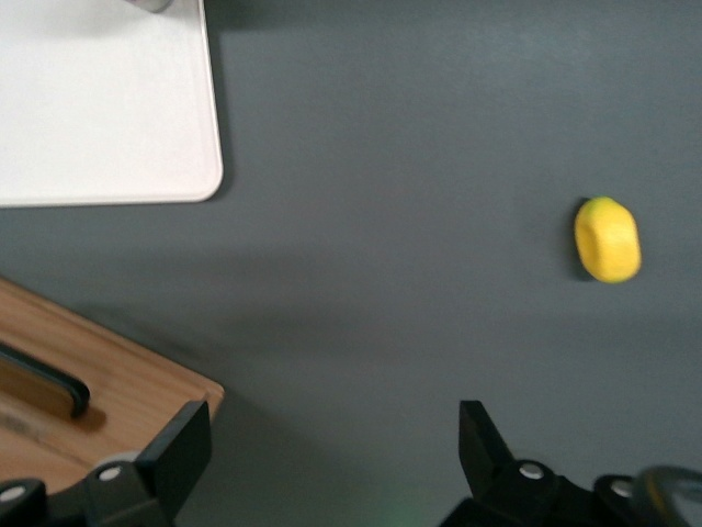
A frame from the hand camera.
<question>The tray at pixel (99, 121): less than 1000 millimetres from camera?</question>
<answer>yes</answer>
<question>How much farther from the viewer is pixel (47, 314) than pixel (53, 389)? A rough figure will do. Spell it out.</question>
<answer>eighty-seven millimetres</answer>
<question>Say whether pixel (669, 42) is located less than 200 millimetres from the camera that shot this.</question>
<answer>no</answer>
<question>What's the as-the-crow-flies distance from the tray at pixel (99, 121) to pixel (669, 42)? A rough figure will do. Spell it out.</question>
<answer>five hundred fifty-three millimetres</answer>
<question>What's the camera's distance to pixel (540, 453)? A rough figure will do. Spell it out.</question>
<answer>five hundred twelve millimetres</answer>
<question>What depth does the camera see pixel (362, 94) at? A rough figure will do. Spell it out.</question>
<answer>four hundred eight millimetres</answer>
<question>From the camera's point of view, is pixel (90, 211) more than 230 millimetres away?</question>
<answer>yes</answer>
